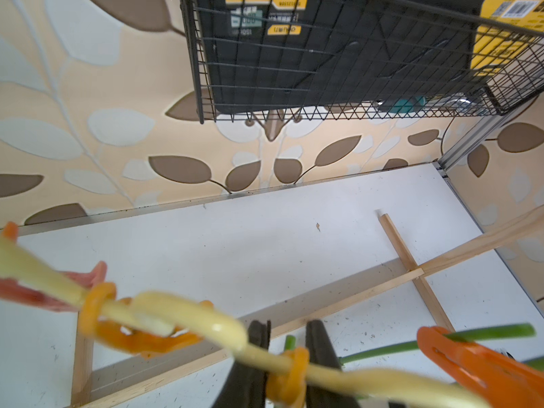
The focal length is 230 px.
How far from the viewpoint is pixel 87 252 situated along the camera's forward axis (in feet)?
1.393

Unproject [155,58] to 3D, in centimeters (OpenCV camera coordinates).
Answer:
(-13.6, -16.1, 27.8)

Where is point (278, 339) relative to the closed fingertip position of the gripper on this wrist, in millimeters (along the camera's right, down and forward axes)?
(6, 167, 295)

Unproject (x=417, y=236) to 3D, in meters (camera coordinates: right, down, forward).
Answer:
(0.355, 0.073, 0.529)

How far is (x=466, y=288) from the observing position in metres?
0.478

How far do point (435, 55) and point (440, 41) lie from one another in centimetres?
1.1

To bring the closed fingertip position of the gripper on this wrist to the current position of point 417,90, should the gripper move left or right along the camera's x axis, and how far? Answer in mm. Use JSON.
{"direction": "right", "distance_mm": 119}

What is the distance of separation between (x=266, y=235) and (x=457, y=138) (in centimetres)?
60.7

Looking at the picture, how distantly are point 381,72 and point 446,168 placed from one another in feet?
2.356

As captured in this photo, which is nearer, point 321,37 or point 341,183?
point 321,37

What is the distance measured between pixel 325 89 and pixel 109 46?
249mm

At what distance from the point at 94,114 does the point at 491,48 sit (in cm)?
42.6

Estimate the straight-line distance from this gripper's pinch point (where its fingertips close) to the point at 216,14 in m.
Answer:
0.137

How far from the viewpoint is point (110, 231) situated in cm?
44.8

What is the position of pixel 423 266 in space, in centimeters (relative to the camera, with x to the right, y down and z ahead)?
(30.7, 11.8, 43.8)

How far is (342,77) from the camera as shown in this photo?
0.514 feet

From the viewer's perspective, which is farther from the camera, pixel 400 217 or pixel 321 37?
pixel 400 217

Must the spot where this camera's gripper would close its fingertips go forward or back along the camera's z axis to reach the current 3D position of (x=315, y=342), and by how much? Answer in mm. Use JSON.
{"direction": "back", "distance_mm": 18}

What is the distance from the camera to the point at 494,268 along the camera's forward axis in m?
0.513

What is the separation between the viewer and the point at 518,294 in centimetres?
48.8

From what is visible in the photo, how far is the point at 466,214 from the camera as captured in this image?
22.97 inches

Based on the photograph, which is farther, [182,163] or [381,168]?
[381,168]

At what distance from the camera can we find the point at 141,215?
0.470m

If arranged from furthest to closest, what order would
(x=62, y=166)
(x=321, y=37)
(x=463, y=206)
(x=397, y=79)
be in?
(x=463, y=206)
(x=62, y=166)
(x=397, y=79)
(x=321, y=37)

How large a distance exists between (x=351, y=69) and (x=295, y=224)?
0.374 m

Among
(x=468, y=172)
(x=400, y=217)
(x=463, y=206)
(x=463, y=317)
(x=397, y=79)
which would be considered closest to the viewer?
(x=397, y=79)

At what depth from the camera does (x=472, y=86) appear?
0.644 feet
